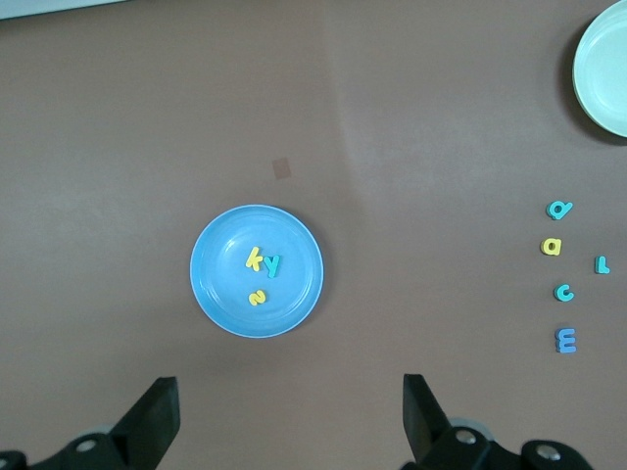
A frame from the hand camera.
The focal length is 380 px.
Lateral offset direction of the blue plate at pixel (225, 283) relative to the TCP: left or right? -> Left.
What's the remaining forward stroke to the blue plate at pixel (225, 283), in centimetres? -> 41.2 cm.
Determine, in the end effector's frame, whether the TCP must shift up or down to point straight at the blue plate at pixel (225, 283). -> Down.
